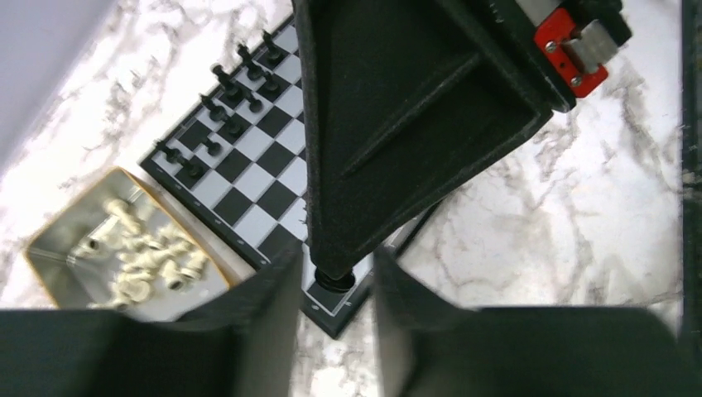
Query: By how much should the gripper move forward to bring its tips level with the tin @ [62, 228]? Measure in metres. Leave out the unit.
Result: 0.126
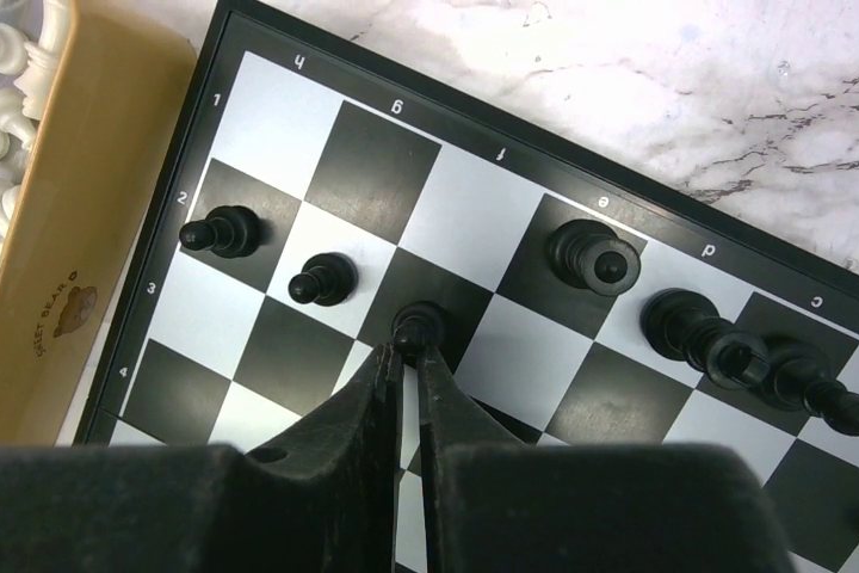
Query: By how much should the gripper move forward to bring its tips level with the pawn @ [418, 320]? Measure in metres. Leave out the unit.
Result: 0.009
